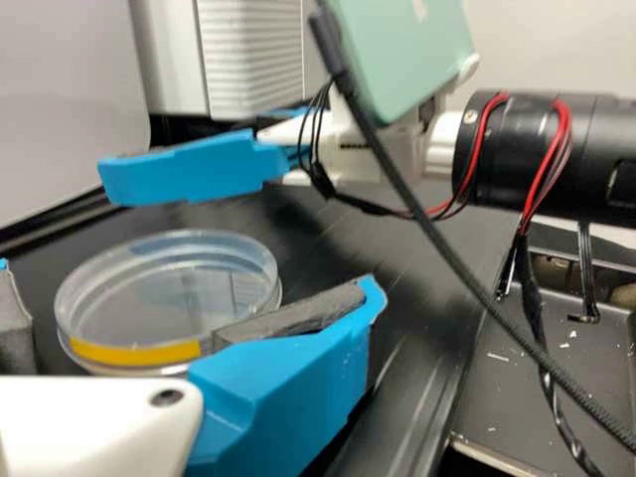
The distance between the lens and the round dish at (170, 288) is 0.186 m.
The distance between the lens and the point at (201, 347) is 0.154 m.
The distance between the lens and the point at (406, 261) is 0.237 m.
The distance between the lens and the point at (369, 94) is 0.142 m.
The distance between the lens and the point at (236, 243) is 0.207 m.
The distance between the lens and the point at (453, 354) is 0.171 m.
